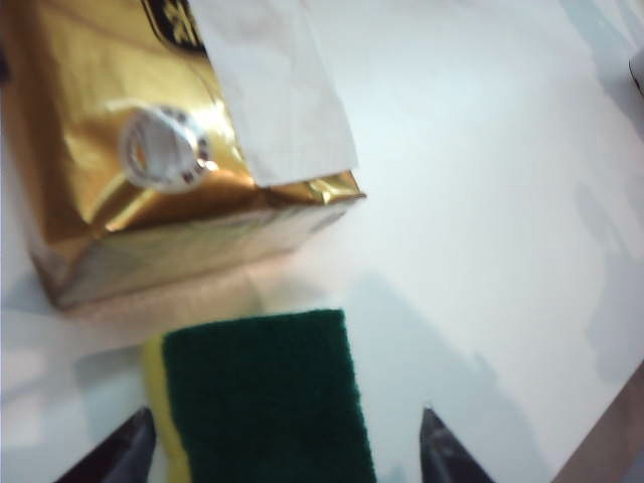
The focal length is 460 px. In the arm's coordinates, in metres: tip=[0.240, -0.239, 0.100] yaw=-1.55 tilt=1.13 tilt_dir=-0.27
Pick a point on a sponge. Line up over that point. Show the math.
Sponge: at (256, 399)
Where the gripper would land: (202, 450)
Offset right in the image ≈ 0.015 m
Offset up in the image ≈ 0.016 m
Image right, in the arm's axes = (cos(yaw), sin(yaw)) = (cos(-1.55), sin(-1.55)) = (0.021, -1.000)
Image up, in the arm's axes = (-sin(yaw), cos(yaw)) = (1.000, 0.021)
Move = offset right × image right + offset up × image up = 0.015 × (0.021, -1.000) + 0.016 × (1.000, 0.021) = (0.016, -0.015) m
New position = tip + move = (0.240, -0.239) + (0.016, -0.015) = (0.256, -0.254) m
Length of the move = √(0.016² + (-0.015)²) = 0.022 m
Lined up before the move (within 0.02 m)? 0.022 ≥ 0.02, so no
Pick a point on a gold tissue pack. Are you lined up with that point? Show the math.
Gold tissue pack: at (144, 196)
Where the gripper would land: (202, 450)
Offset right in the image ≈ -0.037 m
Offset up in the image ≈ 0.053 m
Image right, in the arm's axes = (cos(yaw), sin(yaw)) = (cos(-1.55), sin(-1.55)) = (0.021, -1.000)
Image up, in the arm's axes = (-sin(yaw), cos(yaw)) = (1.000, 0.021)
Move = offset right × image right + offset up × image up = -0.037 × (0.021, -1.000) + 0.053 × (1.000, 0.021) = (0.052, 0.038) m
New position = tip + move = (0.240, -0.239) + (0.052, 0.038) = (0.292, -0.201) m
Length of the move = √(0.052² + 0.038²) = 0.064 m
Lined up (within 0.02 m)? 0.064 ≥ 0.02, so no
